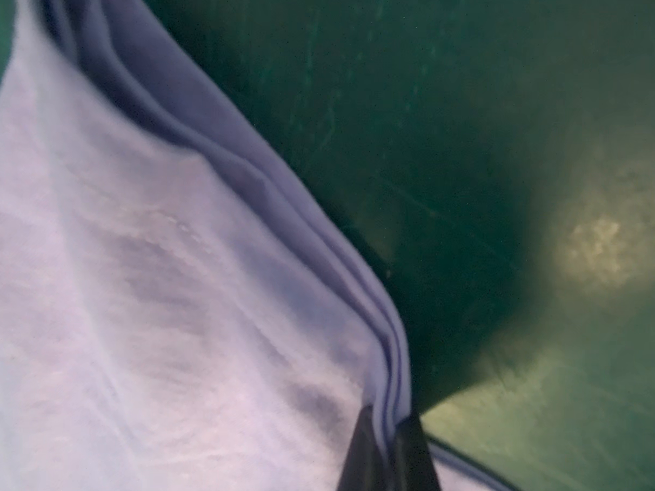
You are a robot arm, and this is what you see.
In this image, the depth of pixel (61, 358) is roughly 12 cm.
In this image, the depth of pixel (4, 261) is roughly 11 cm.
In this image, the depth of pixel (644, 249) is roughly 6 cm.
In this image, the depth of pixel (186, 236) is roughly 9 cm.
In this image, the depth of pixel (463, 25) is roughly 6 cm.
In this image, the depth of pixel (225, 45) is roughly 7 cm.
